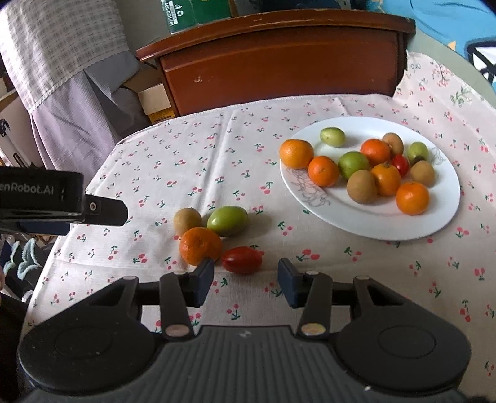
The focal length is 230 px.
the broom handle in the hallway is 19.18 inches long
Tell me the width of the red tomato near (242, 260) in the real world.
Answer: 0.9 inches.
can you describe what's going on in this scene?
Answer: a black gripper is reaching over a table covered in a white cloth with a small flower print. some round fruits and a red tomato-like item sit loose on the cloth, and more are piled on a white oval plate. there's a brown wooden chair back behind the table and some cloth hanging at the left.
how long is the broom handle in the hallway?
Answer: the broom handle is 19.18 inches long.
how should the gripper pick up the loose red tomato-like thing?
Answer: gently, with a light squeeze
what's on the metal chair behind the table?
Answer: the chair back looks wooden, not metal
